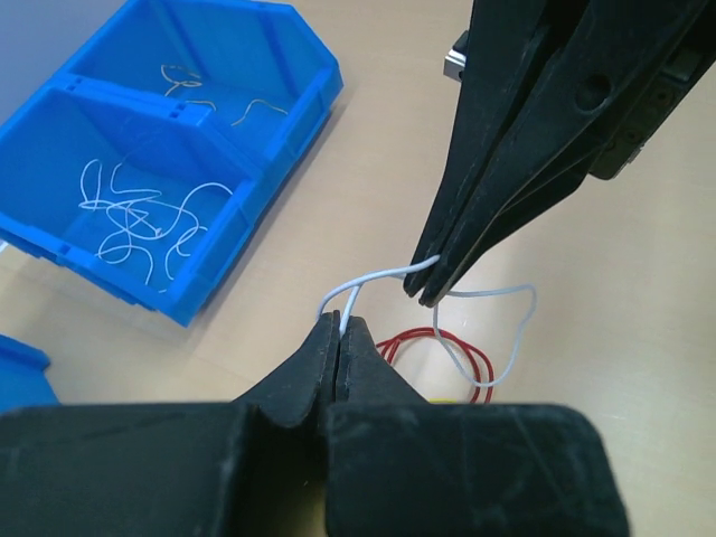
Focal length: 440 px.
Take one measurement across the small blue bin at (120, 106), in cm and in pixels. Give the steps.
Real span ≈ 24.9 cm
Edges: (61, 67), (268, 202)
Apparent span = √((268 − 61)² + (202 − 67)²) = 247 px
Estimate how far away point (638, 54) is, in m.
0.098
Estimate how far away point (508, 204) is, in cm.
13.9
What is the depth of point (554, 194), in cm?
15.6
